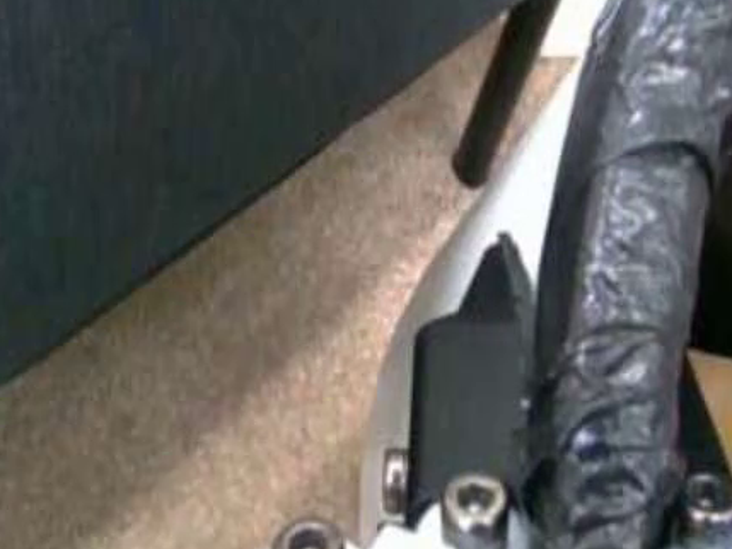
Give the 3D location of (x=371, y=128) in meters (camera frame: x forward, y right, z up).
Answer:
(0.567, 0.005, 0.073)

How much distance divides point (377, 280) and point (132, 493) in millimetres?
172

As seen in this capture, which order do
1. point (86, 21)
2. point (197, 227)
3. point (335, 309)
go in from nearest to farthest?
point (86, 21), point (197, 227), point (335, 309)

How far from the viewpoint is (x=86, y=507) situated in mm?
433

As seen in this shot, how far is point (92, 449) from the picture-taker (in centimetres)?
44.5

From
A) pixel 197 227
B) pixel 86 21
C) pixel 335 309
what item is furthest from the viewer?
pixel 335 309

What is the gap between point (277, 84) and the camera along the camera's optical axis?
25.4 cm

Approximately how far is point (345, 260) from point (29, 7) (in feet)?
1.170

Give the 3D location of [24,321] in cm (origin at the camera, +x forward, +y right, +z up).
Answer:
(23.4, -9.1, -1.0)

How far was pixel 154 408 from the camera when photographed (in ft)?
1.512

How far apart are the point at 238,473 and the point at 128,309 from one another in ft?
0.309

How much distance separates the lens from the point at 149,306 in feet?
1.587

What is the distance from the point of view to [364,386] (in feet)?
1.613

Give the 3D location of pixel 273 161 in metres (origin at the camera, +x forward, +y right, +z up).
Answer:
(0.282, -0.030, 0.028)

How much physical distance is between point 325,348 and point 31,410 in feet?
0.514

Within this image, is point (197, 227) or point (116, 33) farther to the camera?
point (197, 227)

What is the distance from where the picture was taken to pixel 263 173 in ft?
0.923

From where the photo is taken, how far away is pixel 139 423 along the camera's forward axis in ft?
1.496

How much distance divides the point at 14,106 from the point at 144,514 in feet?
0.931

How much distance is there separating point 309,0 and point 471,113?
1.194 feet

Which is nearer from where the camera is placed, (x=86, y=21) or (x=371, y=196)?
(x=86, y=21)

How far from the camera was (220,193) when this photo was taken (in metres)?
0.271
